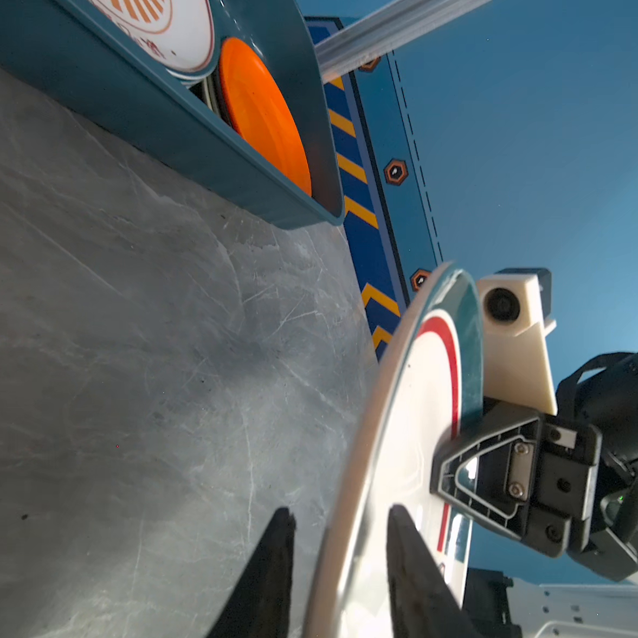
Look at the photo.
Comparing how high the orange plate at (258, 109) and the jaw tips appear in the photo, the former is higher.
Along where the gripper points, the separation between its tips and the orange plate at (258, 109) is 0.334 meters.
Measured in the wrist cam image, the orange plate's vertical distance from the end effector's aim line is 0.099 meters up.
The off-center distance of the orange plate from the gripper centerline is 0.074 meters to the left.
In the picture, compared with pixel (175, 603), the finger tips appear higher.
